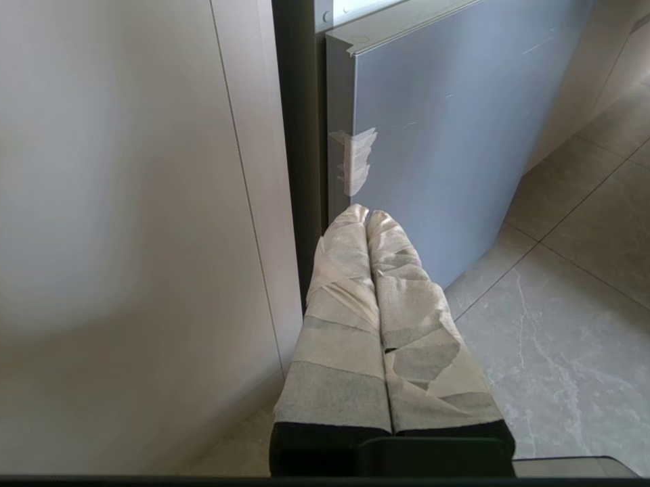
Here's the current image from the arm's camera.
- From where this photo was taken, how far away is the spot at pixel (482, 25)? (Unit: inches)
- 23 inches.
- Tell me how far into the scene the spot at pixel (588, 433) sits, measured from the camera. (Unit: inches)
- 38 inches.
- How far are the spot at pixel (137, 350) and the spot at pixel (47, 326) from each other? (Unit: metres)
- 0.14 metres.
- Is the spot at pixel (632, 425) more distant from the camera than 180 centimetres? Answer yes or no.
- No.
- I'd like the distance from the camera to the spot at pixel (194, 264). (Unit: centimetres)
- 58 centimetres.
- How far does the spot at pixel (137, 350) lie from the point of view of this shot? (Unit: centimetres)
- 59 centimetres.
